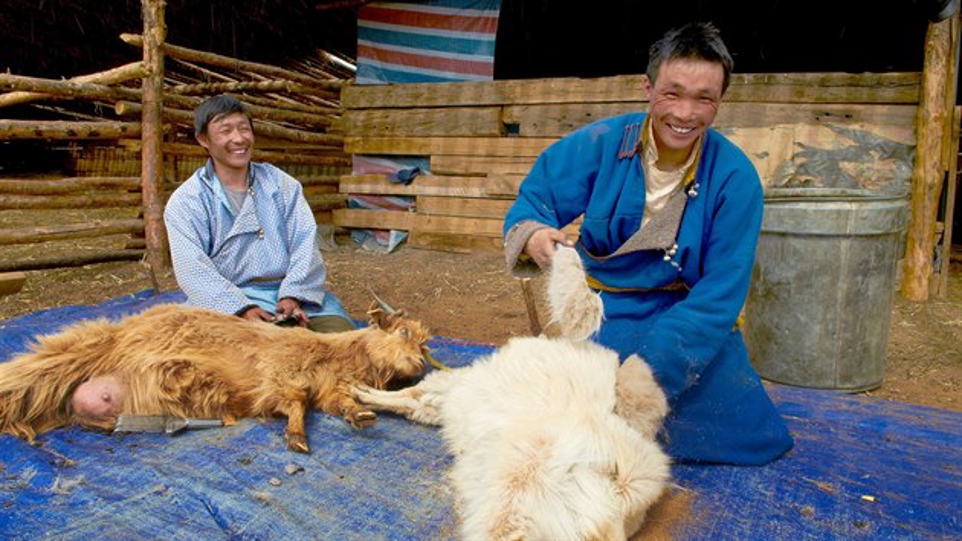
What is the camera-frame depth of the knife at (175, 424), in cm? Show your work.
Opposite edges: (115, 422), (222, 426)
Physical size across the line of sight: about 38.2 cm
Apparent size = sqrt((222 - 115)^2 + (426 - 422)^2) = 107 px
Focal length: about 670 px
Depth = focal length * physical size / apparent size = 670 * 38.2 / 107 = 239.2 cm
